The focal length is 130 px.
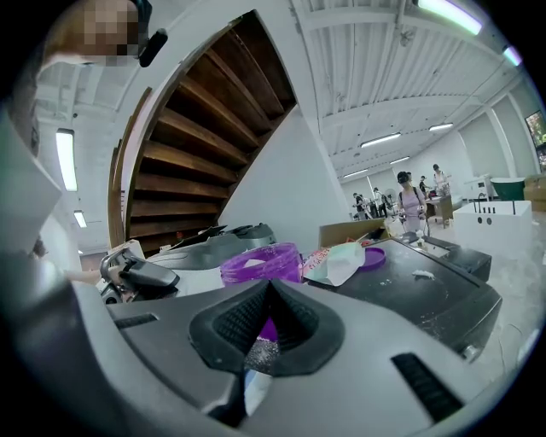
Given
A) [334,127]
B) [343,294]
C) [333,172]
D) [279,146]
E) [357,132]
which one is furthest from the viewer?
[357,132]

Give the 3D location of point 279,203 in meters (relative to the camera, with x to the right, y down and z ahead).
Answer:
(0.070, -0.164, 1.610)

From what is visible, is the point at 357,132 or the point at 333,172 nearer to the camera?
the point at 333,172

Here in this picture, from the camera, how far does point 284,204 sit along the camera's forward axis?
1.594 m

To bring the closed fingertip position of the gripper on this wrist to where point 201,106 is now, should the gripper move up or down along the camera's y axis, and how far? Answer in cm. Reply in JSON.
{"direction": "up", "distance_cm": 93.3}

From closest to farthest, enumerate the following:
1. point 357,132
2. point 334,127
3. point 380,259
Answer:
point 380,259
point 334,127
point 357,132

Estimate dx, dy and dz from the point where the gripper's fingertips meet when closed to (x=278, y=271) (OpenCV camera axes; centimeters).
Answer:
(1.4, 3.6, 9.0)

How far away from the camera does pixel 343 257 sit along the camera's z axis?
33.7 centimetres

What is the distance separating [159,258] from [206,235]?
0.259 metres

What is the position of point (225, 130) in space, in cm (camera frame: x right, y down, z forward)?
(-49.1, -88.1, 112.3)

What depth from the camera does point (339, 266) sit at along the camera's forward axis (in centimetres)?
32.8

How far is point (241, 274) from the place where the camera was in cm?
19.1

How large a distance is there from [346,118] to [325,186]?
157.3cm

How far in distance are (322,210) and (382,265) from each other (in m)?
1.222

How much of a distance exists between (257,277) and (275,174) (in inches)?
60.81

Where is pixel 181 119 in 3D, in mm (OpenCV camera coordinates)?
(-730, -770, 738)

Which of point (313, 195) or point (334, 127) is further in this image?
point (334, 127)

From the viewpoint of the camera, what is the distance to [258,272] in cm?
18.7

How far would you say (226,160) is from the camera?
1.409 metres

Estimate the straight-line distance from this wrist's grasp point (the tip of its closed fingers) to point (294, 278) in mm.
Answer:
126

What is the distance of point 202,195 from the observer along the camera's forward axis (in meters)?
1.443

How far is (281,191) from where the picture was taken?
62.61 inches

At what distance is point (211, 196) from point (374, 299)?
5.777ft

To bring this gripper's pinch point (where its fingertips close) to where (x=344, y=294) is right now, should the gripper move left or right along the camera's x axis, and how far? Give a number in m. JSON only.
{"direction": "right", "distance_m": 0.179}

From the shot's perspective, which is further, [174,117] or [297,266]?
[174,117]

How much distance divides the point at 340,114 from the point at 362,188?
292.1 cm

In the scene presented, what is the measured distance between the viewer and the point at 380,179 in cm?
376.0
